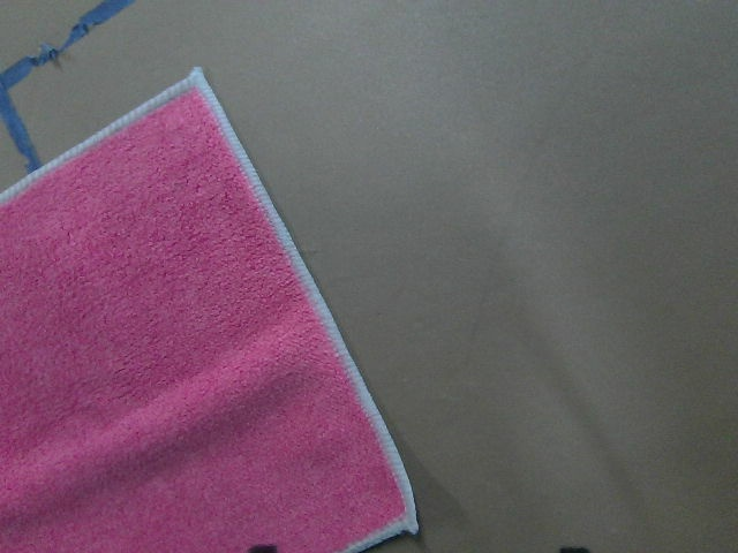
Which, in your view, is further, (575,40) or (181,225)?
(181,225)

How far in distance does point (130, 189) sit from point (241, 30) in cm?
9.8

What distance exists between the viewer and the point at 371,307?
9.94 inches

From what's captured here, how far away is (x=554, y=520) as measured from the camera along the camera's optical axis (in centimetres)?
23.6

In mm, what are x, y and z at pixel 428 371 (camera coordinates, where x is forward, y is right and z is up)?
(247, 27, -45)

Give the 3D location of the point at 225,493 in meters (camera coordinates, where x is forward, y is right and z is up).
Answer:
(0.256, -0.070, -0.105)

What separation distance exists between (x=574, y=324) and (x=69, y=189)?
0.853 feet

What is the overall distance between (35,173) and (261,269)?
0.448ft

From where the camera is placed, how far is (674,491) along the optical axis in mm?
229

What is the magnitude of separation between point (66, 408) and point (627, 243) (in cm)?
28.4

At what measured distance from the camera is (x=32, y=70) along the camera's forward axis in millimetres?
287

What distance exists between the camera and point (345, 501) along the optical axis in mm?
248

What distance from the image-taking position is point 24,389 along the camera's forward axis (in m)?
0.28

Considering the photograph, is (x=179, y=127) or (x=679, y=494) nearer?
(x=679, y=494)

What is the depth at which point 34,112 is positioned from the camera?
0.936ft

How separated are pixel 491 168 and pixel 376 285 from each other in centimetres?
7.6

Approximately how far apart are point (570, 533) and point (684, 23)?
0.23 m

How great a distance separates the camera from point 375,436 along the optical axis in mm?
248

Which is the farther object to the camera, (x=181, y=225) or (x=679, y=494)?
(x=181, y=225)

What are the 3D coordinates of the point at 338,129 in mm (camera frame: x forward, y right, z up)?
(259, -16, 71)

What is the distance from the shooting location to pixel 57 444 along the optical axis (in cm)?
27.0
